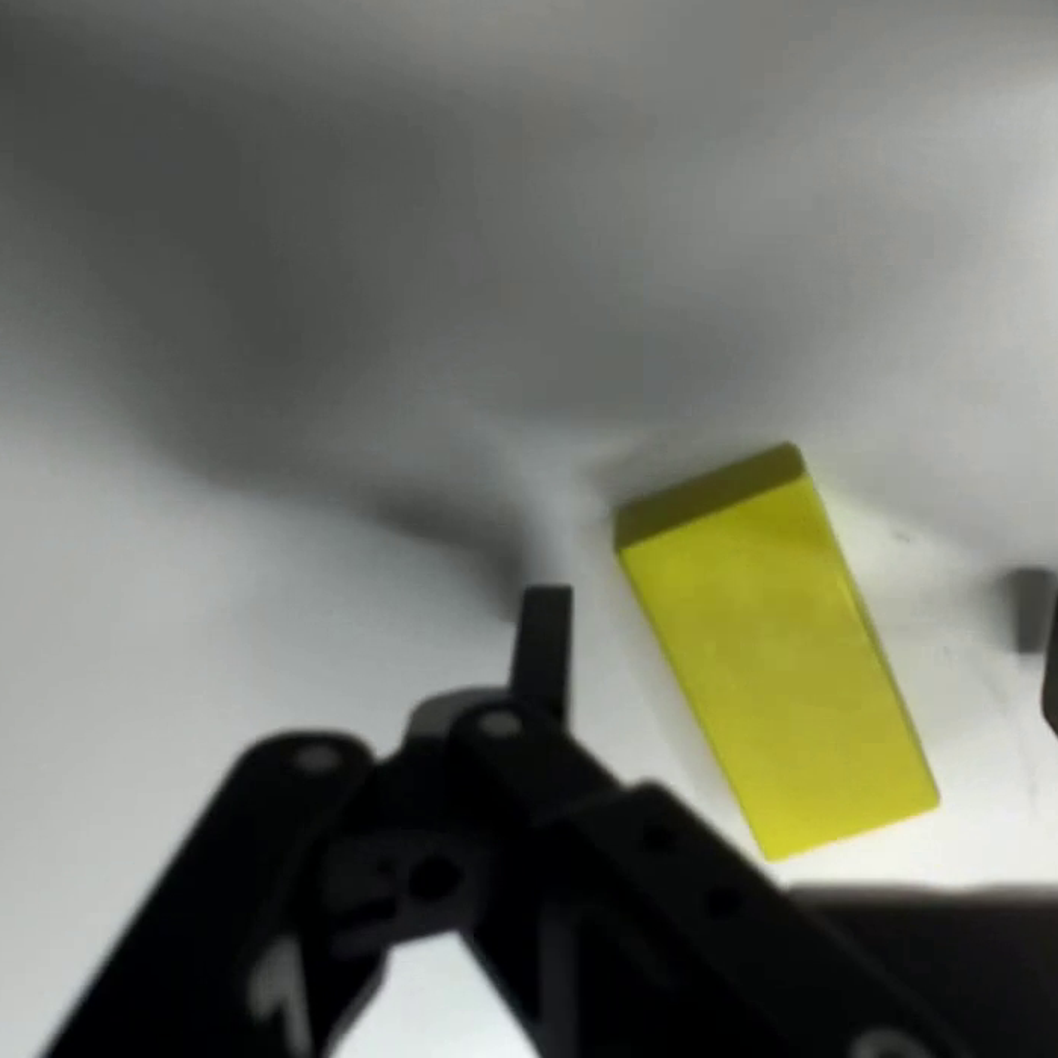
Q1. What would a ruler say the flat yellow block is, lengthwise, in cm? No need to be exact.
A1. 6

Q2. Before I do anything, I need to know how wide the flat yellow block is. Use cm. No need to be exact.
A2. 3

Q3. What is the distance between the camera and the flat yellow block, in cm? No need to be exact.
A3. 16

